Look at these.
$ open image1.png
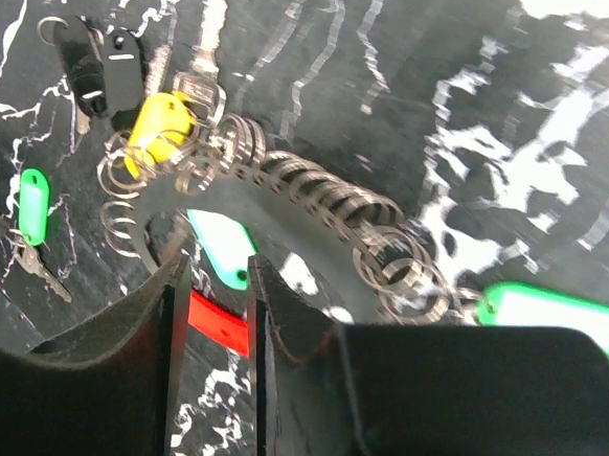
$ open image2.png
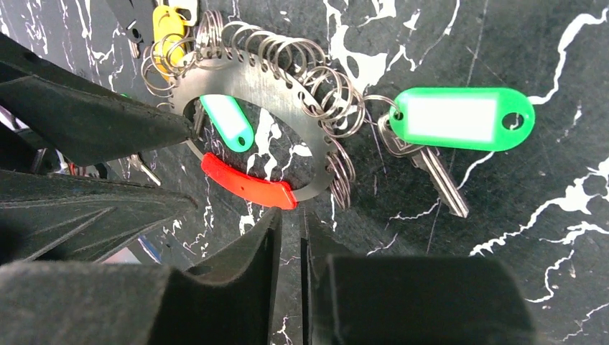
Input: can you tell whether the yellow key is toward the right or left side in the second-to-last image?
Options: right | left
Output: left
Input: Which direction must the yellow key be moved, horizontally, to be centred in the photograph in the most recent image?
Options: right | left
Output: right
